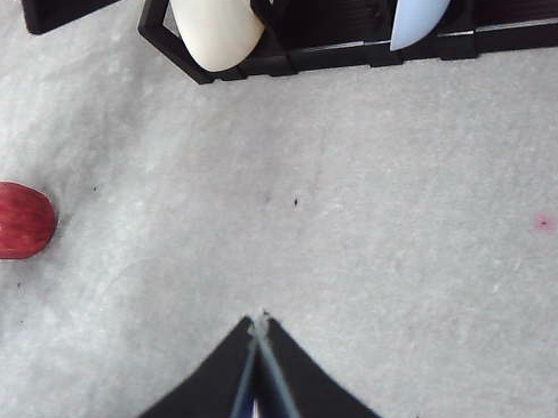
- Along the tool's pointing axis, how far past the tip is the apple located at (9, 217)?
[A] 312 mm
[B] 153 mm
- [A] 312 mm
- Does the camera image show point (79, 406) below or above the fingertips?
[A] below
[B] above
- [A] below
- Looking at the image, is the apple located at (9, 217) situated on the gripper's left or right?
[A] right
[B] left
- [B] left
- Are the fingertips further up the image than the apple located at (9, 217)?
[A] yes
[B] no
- [B] no
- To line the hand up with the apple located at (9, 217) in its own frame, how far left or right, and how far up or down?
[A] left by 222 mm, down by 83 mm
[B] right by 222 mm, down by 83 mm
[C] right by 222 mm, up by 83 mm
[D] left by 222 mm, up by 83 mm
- [A] left by 222 mm, down by 83 mm
